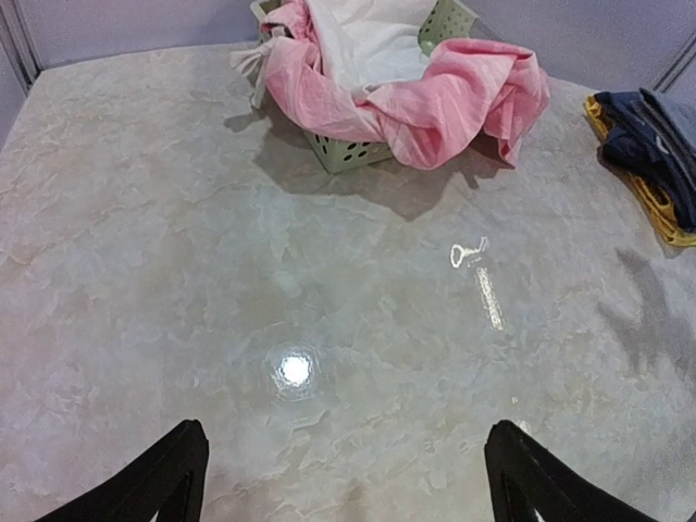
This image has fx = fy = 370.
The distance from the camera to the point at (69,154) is 29.2 centimetres.
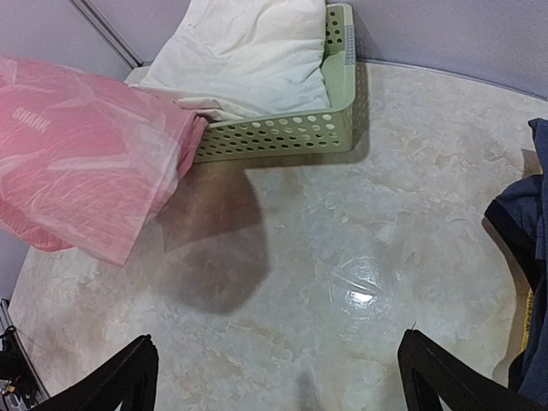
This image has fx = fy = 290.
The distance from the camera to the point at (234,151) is 35.8 centimetres.
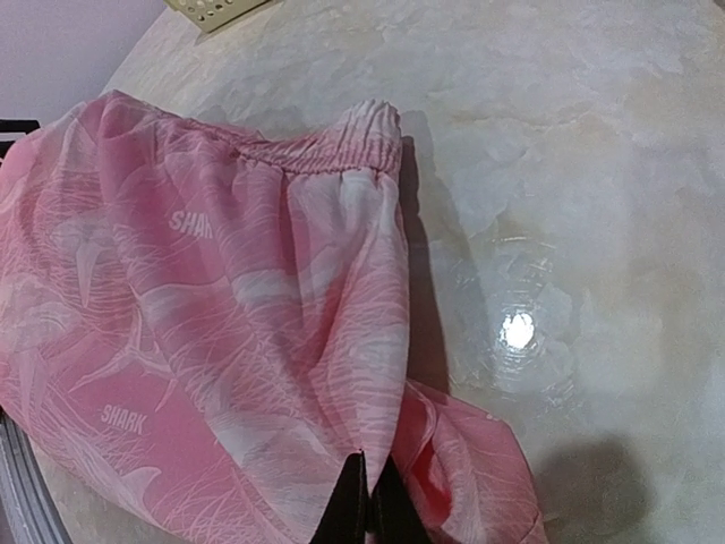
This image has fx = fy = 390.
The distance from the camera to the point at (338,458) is 9.8 centimetres.
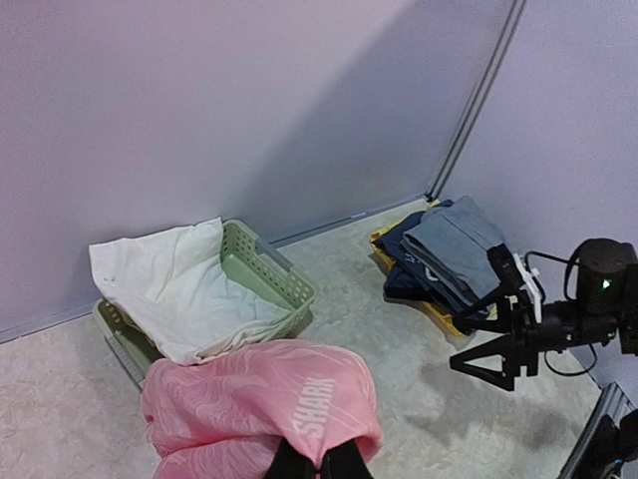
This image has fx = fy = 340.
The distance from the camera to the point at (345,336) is 56.3 centimetres.
